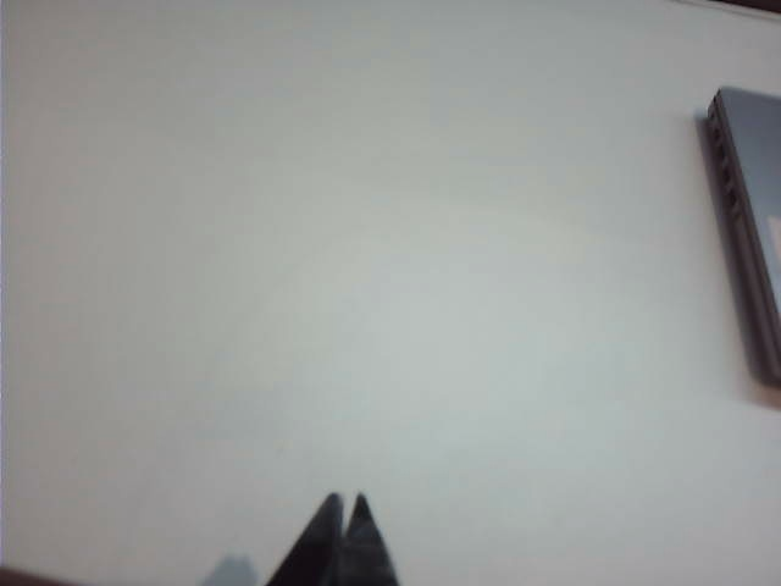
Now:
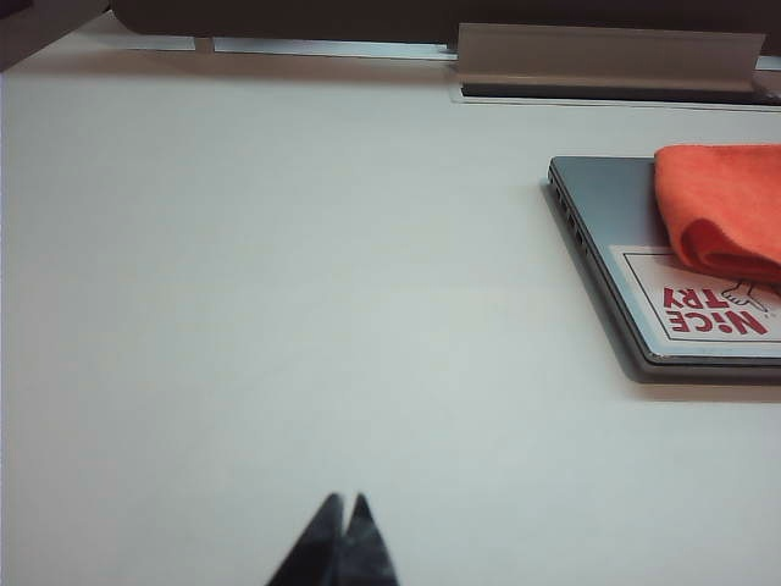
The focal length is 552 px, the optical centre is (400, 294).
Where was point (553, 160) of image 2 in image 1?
[720, 91]
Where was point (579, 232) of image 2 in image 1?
[733, 190]
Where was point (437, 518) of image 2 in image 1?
[522, 489]
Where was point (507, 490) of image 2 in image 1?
[598, 476]
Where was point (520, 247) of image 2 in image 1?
[659, 194]
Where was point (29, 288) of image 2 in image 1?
[137, 148]
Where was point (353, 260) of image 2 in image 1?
[469, 177]
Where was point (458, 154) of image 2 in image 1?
[605, 61]
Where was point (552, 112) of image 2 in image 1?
[723, 24]
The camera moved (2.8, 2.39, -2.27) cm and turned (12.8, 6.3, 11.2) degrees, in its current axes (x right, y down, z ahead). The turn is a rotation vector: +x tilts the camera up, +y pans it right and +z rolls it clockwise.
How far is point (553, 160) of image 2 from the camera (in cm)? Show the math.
In image 1: (720, 91)
Lens distortion: small
With the camera's turn undone = (720, 91) rotated by (-12.8, -6.3, -11.2) degrees = (599, 183)
Shift in x = 599 − 553 = 46 px
Pixels from centre = 599 − 400 = 199 px
Depth = (focal length × move right − pixels from centre × move ahead) ÷ shift = (552 × 2.8 − 199 × (-2.27)) ÷ 46 = (1545.6 − (-451.73)) ÷ 46 = 1997.33 ÷ 46 = 43.4 cm
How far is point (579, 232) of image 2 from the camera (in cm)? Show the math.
In image 1: (733, 190)
Lens distortion: small
With the camera's turn undone = (733, 190) rotated by (-12.8, -6.3, -11.2) degrees = (635, 264)
Shift in x = 635 − 579 = 56 px
Pixels from centre = 635 − 400 = 235 px
Depth = (focal length × move right − pixels from centre × move ahead) ÷ shift = (552 × 2.8 − 235 × (-2.27)) ÷ 56 = (1545.6 − (-533.45)) ÷ 56 = 2079.05 ÷ 56 = 37.1 cm
